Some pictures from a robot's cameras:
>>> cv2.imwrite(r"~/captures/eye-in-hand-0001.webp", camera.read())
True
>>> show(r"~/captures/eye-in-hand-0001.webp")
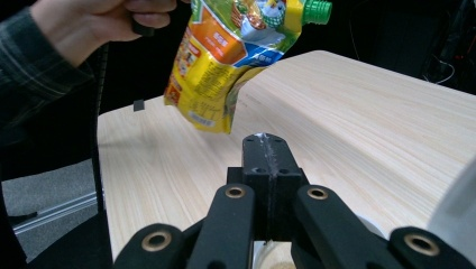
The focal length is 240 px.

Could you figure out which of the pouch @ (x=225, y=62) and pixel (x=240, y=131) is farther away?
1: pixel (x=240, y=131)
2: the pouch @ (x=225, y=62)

1

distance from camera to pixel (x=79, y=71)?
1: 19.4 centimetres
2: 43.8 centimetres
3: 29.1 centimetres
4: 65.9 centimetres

3

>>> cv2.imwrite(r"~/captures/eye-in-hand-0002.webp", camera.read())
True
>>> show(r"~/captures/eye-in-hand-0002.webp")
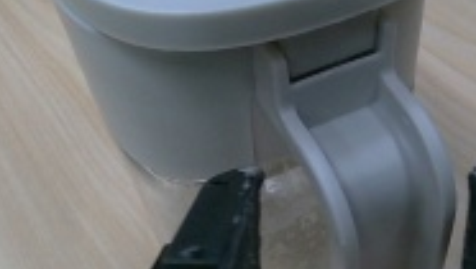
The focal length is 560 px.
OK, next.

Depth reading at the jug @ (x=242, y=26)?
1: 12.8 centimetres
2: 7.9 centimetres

2

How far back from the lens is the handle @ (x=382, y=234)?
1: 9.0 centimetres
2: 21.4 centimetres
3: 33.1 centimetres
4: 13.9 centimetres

1

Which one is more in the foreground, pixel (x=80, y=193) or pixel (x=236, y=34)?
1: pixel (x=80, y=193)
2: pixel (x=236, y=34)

2

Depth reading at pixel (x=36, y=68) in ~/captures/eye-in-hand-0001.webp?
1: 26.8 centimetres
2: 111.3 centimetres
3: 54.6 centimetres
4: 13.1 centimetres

1

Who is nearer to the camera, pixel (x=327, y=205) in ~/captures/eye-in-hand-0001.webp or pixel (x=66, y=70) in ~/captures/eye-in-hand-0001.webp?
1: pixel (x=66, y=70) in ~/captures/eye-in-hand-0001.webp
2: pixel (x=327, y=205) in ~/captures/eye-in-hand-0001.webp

2

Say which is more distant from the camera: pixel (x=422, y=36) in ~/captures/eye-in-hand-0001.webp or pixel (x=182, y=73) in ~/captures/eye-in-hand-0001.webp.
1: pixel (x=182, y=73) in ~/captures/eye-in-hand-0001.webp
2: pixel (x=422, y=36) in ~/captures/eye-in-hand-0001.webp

2

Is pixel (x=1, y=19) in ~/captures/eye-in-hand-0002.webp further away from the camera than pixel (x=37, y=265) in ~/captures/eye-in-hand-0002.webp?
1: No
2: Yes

2

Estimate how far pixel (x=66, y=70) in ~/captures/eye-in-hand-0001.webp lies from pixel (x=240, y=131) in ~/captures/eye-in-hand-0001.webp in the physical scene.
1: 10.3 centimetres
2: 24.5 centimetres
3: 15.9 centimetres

2

